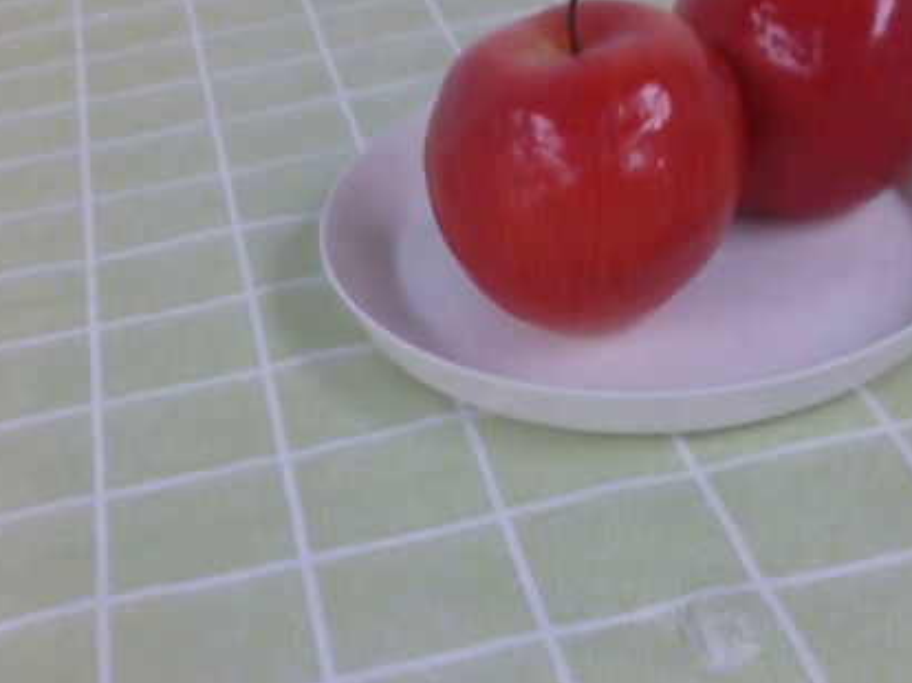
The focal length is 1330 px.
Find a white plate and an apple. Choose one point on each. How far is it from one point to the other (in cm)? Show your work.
White plate: pixel (800, 311), depth ≈ 35.4 cm
Apple: pixel (587, 126), depth ≈ 30.3 cm
Gap across the image ≈ 7.3 cm
Depth gap = 35.4 − 30.3 = 5.1 cm
Distance = √(gap across the image² + depth gap²) = √(7.3² + 5.1²) = 8.9 cm
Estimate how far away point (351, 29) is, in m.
0.535
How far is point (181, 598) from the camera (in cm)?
31.0
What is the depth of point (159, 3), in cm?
58.3
